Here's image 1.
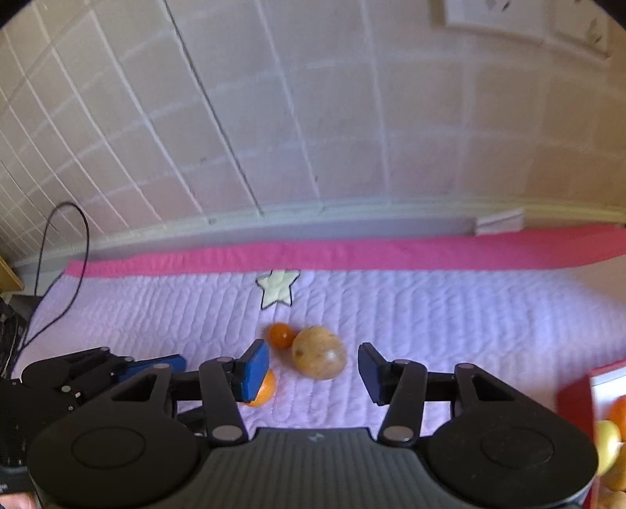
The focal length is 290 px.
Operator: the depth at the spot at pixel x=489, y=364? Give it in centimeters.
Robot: 20.0
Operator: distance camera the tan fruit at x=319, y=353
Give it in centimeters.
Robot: 21.3
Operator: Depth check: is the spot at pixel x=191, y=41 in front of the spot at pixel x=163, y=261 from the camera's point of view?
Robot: Yes.
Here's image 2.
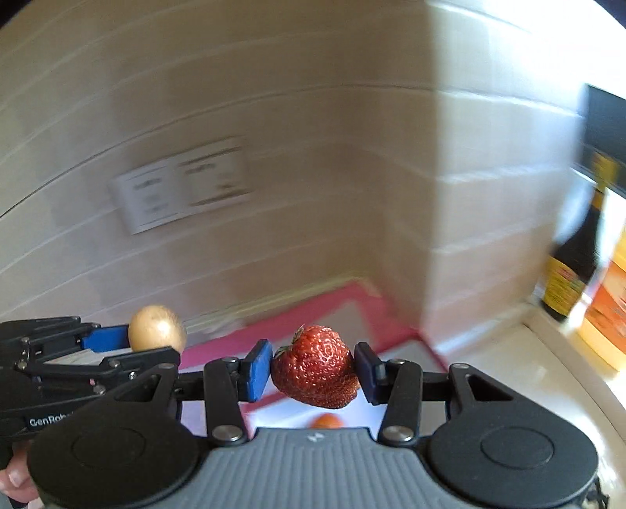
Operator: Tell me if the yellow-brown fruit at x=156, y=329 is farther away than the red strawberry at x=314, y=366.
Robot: Yes.
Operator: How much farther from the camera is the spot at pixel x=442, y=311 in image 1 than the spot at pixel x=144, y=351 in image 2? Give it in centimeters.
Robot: 9.8
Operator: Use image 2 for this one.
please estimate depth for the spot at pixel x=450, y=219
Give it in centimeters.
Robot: 24.2
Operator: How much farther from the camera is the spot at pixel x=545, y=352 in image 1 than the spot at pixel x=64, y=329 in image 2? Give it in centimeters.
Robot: 4.1
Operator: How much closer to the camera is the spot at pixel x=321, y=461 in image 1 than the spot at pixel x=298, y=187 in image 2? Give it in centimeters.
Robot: 33.3
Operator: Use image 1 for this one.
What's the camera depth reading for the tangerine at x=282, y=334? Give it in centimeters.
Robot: 24.8
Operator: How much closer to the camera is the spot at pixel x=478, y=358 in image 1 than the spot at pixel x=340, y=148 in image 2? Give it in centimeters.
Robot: 15.8
